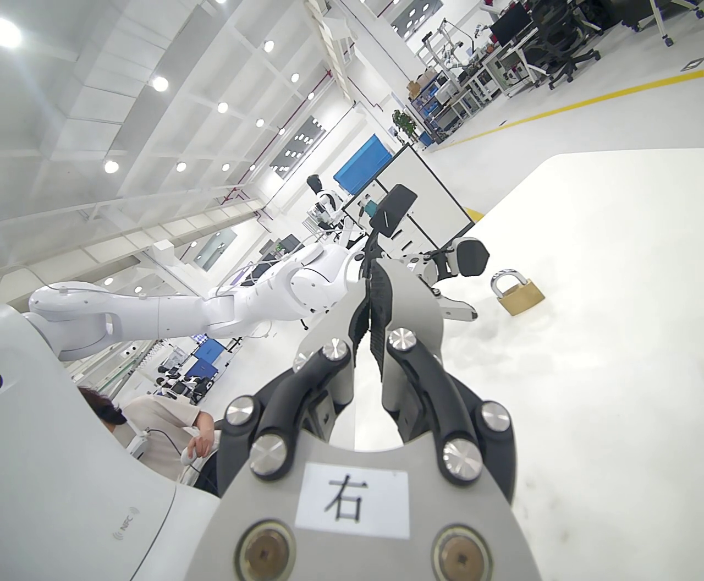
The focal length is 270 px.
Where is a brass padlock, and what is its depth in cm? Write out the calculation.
Position in the image: (524, 295)
Endpoints: (500, 303), (527, 279)
Apparent size = √((527 - 500)² + (303 - 279)²) = 36 px
Real size ≈ 4.1 cm
Depth = focal length × real size / apparent size = 270 × 4.1 / 36 = 30.8 cm
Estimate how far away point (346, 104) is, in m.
5.60
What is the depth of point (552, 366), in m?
0.24
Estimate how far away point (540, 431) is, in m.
0.21
